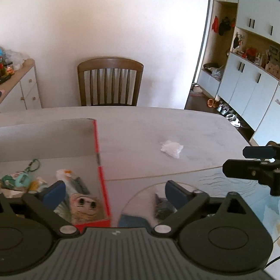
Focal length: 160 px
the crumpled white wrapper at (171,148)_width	5.6 centimetres.
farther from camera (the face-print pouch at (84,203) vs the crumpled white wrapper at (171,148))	The crumpled white wrapper.
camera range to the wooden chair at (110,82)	110.6 centimetres.
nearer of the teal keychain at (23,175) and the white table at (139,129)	The teal keychain.
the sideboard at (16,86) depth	69.9 centimetres.
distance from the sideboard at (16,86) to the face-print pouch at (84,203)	77.6 centimetres.
